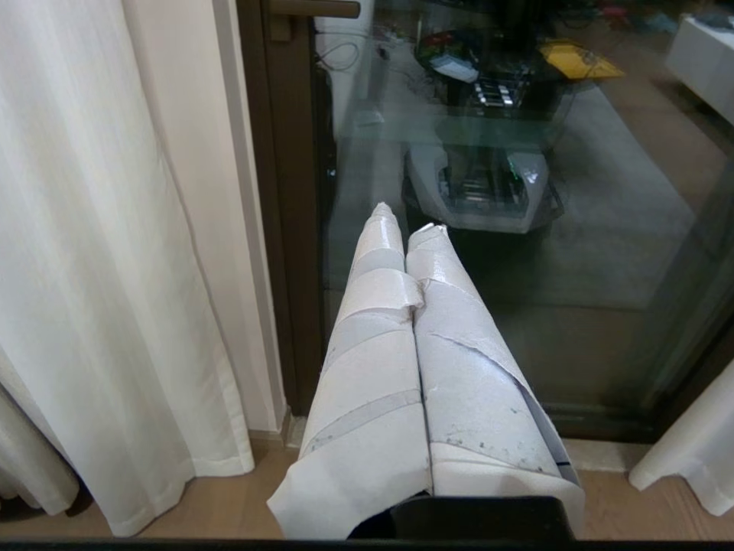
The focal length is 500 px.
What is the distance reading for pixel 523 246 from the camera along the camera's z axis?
1.029 m

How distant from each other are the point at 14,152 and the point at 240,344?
57.5 centimetres

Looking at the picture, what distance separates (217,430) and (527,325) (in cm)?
76.0

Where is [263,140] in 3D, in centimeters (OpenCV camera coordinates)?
(-17.7, -22.9, 85.2)

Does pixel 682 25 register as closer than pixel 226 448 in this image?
Yes

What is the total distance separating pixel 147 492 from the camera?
1126 mm

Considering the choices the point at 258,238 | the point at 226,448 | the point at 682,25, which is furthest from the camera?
the point at 226,448

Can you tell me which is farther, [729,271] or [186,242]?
[729,271]

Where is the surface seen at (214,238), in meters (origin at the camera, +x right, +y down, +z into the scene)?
(-0.271, -0.064, 0.883)

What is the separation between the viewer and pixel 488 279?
3.588 feet

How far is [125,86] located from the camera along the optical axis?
617 millimetres

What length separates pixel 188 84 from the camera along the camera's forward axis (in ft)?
2.298

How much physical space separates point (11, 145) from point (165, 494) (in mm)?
898

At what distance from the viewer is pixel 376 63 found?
31.26 inches

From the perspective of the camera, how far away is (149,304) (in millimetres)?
852

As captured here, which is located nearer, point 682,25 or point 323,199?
point 682,25

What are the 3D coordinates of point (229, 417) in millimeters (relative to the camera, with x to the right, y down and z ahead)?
(-311, 322, 1120)

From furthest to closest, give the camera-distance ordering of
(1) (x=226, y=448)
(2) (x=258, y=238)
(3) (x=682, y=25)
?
(1) (x=226, y=448) > (2) (x=258, y=238) > (3) (x=682, y=25)

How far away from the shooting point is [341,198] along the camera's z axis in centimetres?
96.9

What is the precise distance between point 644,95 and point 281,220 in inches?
25.94

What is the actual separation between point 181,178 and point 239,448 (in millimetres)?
705

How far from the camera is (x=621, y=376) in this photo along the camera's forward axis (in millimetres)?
1285
